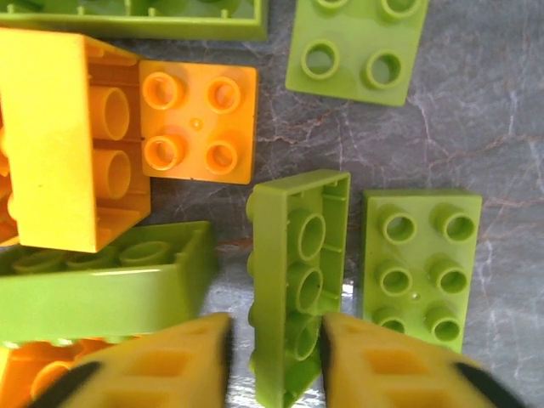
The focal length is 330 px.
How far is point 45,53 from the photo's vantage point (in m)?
0.067

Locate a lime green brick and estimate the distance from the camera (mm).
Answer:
[297, 264], 84 mm

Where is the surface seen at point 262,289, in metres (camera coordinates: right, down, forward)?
(-0.003, 0.021, 0.078)

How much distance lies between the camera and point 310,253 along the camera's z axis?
0.279ft

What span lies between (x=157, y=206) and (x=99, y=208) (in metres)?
0.022

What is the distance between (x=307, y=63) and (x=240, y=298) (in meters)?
0.078

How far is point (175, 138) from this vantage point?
0.091 m

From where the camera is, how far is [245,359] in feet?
0.398

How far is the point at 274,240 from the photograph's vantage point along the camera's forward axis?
0.075 meters

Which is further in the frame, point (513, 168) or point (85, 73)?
point (513, 168)

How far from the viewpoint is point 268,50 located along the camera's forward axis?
93 mm

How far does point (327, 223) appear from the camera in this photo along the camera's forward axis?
0.310ft

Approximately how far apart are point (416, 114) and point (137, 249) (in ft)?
0.288

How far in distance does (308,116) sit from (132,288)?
0.217ft

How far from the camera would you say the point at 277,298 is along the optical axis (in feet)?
0.252

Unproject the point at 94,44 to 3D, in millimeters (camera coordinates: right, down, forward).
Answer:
(-38, -33, 70)

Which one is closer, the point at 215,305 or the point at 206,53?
the point at 206,53
